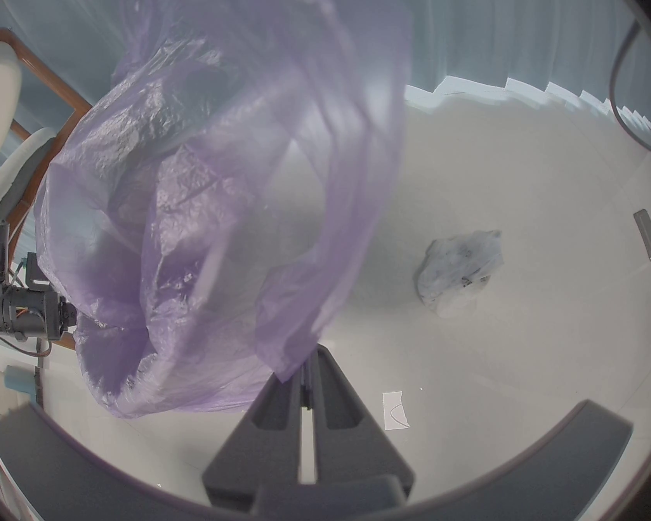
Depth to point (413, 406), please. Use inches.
8.2 in

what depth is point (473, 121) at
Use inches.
13.8 in

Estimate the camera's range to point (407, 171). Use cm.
34.1 cm

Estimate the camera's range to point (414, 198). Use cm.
31.8 cm

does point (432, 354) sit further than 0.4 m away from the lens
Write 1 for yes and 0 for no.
0

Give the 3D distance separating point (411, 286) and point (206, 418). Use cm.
36.9 cm

